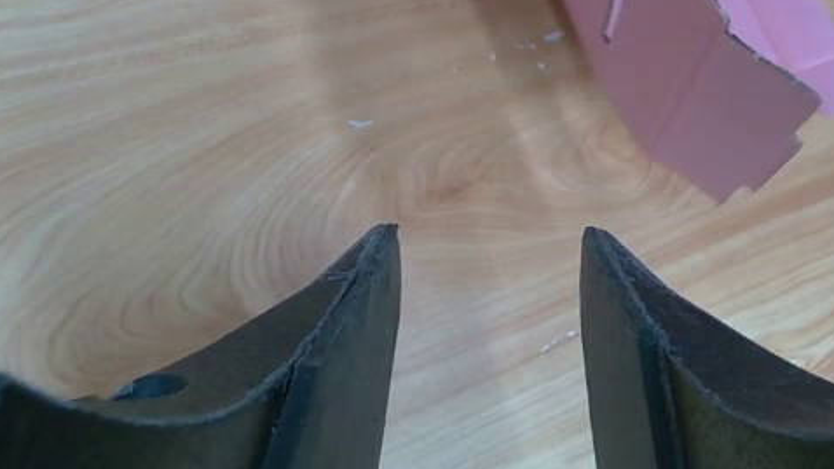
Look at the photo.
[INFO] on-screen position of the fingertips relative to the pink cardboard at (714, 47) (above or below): below
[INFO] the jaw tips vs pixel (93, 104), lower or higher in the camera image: lower
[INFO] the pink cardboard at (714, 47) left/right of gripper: right
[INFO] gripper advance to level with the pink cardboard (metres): 0.031
